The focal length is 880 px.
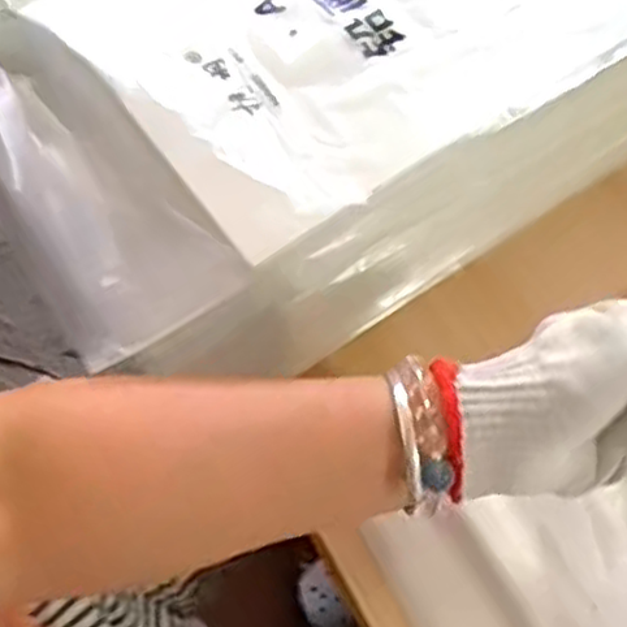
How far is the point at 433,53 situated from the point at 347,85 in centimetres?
4.9

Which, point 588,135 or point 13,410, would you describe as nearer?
point 13,410

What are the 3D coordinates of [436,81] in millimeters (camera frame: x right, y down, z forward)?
(59, -111, 408)

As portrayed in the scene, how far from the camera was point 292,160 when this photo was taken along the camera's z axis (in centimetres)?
38.0

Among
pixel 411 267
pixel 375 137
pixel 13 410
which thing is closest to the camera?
pixel 13 410

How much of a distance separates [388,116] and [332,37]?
5.4 cm

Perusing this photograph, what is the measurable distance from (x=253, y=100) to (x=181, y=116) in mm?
36

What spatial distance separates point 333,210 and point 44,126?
0.438ft

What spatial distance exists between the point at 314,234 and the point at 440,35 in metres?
0.127

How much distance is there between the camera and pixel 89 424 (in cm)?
34.0

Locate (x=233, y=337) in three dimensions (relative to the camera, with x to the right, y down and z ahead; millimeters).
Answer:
(-37, 10, 410)

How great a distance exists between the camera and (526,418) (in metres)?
0.346

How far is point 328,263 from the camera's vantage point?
0.422m

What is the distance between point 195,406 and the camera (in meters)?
0.345

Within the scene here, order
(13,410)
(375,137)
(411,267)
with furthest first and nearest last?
(411,267) → (375,137) → (13,410)

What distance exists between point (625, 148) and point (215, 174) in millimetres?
325

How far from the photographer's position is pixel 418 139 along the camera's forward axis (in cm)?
38.9

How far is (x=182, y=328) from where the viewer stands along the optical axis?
0.361m

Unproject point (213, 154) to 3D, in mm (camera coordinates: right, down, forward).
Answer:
(-42, -68, 372)

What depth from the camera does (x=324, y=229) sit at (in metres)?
0.384

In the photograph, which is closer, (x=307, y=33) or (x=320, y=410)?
(x=320, y=410)

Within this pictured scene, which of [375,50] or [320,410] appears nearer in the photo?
[320,410]

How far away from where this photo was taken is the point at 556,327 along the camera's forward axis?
1.184ft
